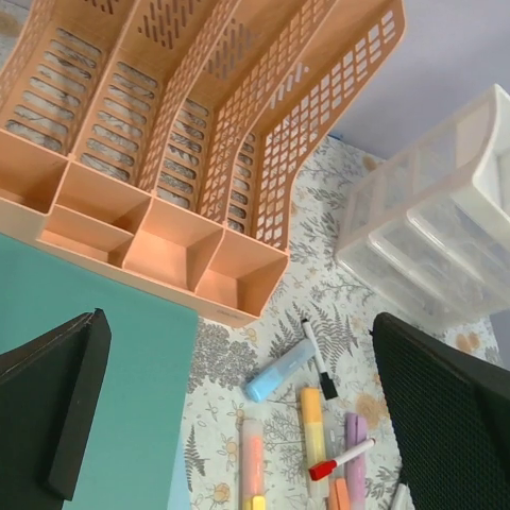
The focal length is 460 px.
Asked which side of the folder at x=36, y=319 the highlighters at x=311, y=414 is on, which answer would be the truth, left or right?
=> right
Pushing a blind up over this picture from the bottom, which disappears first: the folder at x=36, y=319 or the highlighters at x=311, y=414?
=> the highlighters
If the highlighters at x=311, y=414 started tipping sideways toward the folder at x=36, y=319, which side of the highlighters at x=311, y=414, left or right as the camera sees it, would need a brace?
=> left
